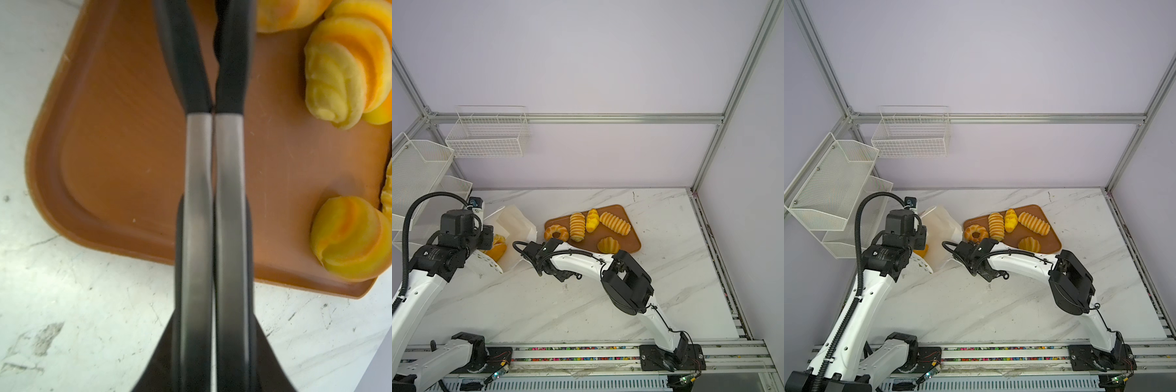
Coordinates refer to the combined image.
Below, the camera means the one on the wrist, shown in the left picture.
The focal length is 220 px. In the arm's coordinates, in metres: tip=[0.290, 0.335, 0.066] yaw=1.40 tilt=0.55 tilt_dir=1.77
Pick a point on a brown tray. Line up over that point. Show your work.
Brown tray: at (110, 142)
Spot straight below the gripper: (169, 259)
Gap right in the image ≈ -0.026 m
Gap up in the image ≈ 0.067 m
Image right, in the arm's axes = (cos(yaw), sin(yaw)) = (cos(1.40), sin(1.40)) = (0.170, 0.985)
Image up, in the arm's axes = (-sin(yaw), cos(yaw)) = (-0.985, 0.170)
Move = gap right × image right + gap up × image up = -0.026 × (0.170, 0.985) + 0.067 × (-0.985, 0.170) = (-0.070, -0.014) m
Goal = tip + move = (0.290, 0.335) + (-0.070, -0.014) = (0.220, 0.321) m
Length of the move = √((-0.070)² + (-0.014)²) = 0.071 m
Already lined up (within 0.02 m)? 0.071 ≥ 0.02, so no
